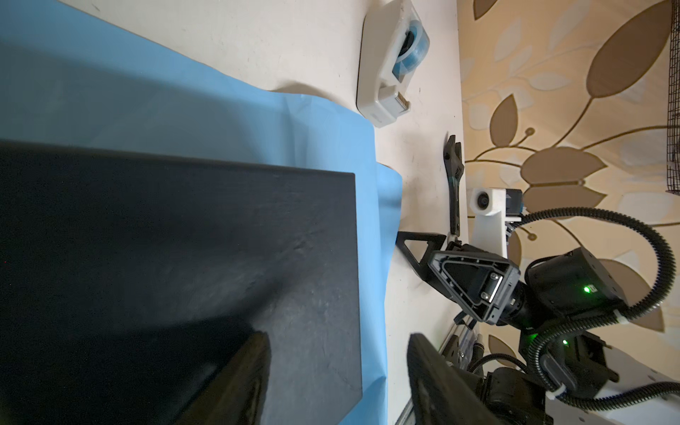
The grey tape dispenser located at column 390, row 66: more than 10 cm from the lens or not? yes
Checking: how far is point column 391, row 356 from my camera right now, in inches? 12.5 in
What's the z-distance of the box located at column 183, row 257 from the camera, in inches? 3.0 in
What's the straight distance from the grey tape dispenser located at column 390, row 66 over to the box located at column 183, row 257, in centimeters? 25.6 cm
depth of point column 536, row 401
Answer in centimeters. 33.8 cm
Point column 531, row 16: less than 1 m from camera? yes
